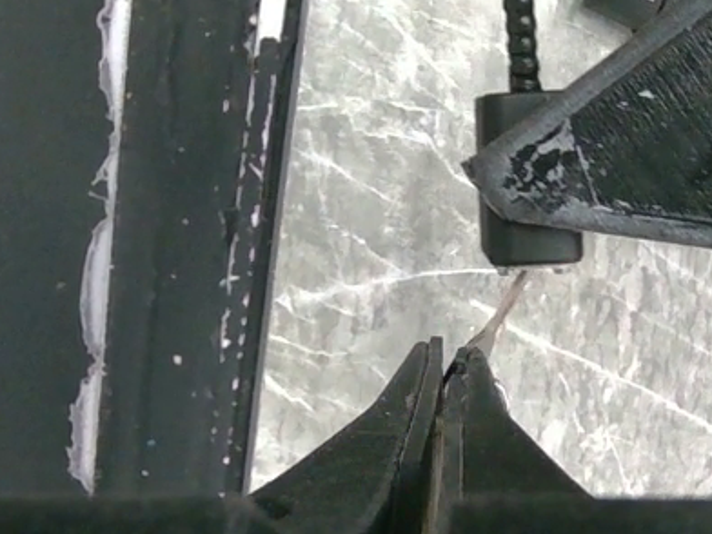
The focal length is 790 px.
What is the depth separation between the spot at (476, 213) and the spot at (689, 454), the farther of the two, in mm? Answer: About 93 mm
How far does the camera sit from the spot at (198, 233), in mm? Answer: About 365 mm
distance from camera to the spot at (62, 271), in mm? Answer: About 351 mm
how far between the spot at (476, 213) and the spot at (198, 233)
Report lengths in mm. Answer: About 135 mm
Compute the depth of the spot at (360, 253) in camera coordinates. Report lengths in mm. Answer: About 389 mm
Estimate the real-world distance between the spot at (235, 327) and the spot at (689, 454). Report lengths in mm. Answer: About 309 mm
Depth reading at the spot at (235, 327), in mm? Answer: About 383 mm
